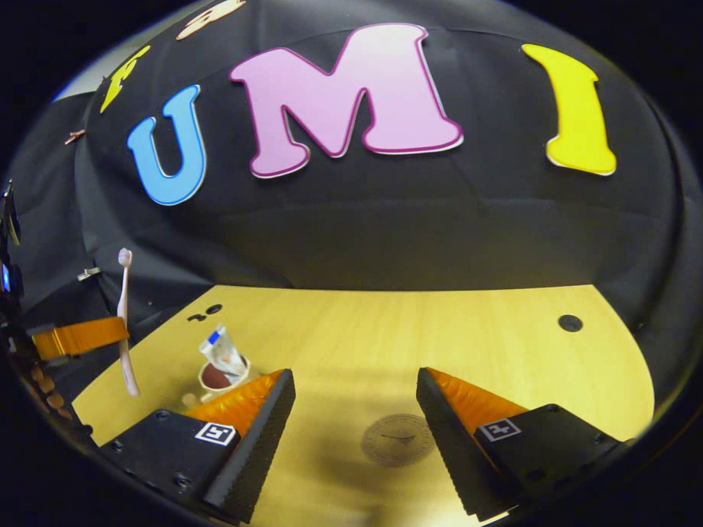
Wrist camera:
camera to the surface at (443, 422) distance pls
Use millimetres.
~85 millimetres

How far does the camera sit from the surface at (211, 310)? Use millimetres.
~575 millimetres

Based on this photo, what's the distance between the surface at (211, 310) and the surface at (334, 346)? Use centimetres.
~38 centimetres

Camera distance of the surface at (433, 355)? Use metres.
~0.35 metres

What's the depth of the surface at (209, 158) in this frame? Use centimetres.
~41 centimetres

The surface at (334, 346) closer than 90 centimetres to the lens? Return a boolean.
true

